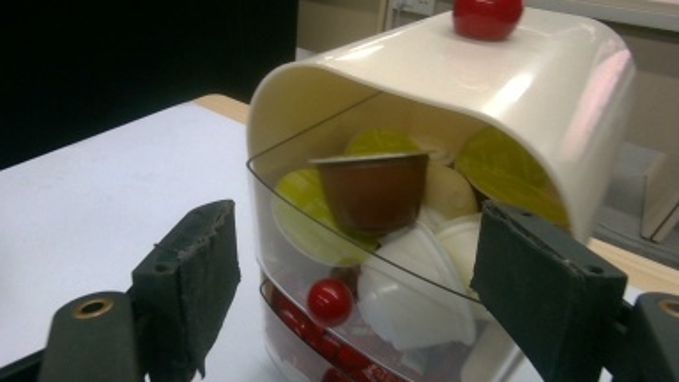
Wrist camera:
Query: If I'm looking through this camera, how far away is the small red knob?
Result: approx. 13.4 cm
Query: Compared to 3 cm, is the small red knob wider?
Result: no
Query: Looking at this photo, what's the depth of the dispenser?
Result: approx. 11.6 cm
